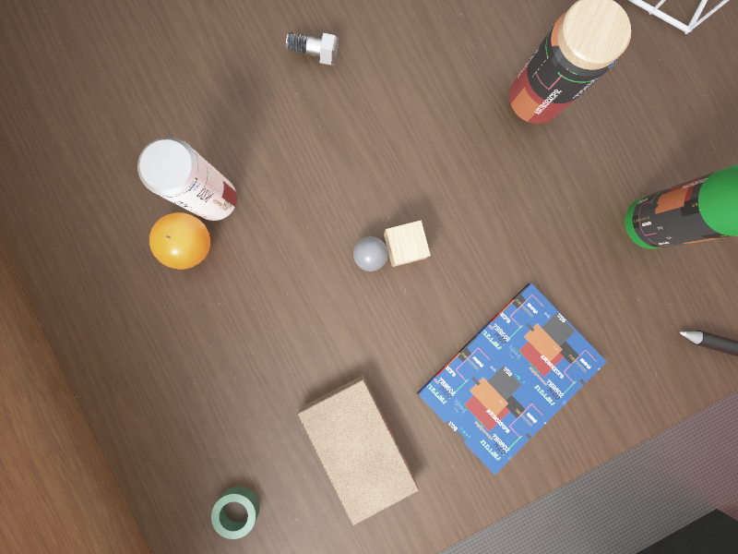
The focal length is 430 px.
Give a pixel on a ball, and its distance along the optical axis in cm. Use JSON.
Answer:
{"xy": [370, 254], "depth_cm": 47.7}

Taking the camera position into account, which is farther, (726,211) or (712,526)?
(712,526)

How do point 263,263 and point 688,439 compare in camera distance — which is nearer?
point 263,263

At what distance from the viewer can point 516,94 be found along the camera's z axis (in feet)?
1.655

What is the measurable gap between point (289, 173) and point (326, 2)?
0.216m

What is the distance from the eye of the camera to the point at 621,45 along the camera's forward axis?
392 mm

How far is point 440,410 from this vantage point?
0.501m

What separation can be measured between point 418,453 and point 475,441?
6.8cm

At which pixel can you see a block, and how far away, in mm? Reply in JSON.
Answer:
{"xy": [406, 243], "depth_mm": 478}

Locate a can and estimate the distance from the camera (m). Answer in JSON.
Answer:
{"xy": [185, 178], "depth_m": 0.381}

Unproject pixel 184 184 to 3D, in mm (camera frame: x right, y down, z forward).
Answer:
(-163, -82, 381)

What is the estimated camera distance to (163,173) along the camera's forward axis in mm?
381

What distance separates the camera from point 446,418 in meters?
0.501

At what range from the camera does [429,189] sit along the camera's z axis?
1.714ft

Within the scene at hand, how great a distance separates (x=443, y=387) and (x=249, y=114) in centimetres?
39.6

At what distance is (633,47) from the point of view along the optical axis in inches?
21.16

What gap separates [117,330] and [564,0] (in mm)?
671

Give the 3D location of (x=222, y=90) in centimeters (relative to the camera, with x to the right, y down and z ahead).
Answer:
(-17.6, -22.4, 52.1)

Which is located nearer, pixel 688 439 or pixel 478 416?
pixel 478 416

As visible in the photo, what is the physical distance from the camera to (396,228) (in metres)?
0.478

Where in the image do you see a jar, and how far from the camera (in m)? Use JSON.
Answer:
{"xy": [570, 59], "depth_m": 0.401}
